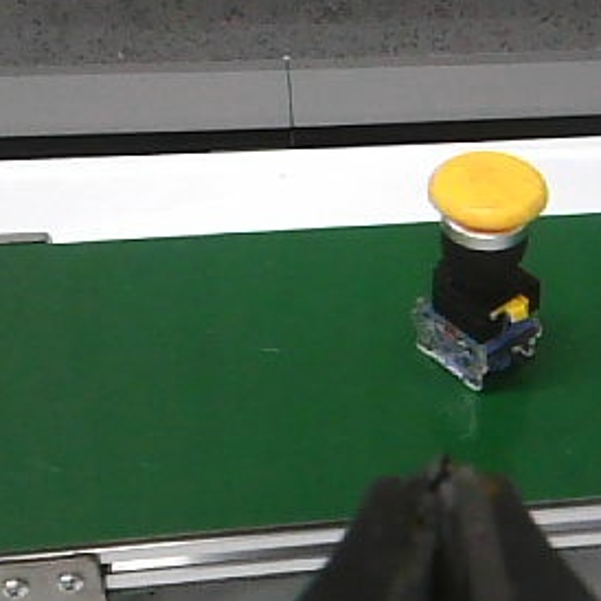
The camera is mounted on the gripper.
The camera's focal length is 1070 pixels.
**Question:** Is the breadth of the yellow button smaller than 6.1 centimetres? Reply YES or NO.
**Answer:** YES

